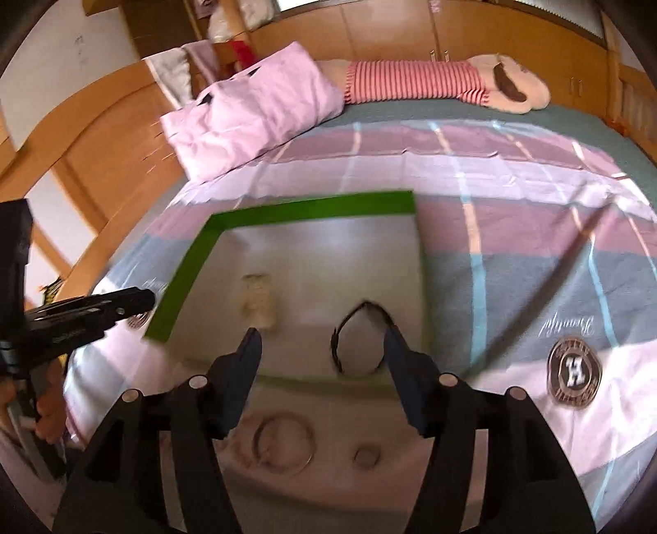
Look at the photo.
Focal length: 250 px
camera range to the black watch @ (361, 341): 0.24m
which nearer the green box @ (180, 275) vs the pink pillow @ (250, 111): the green box
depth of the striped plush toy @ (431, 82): 0.66m
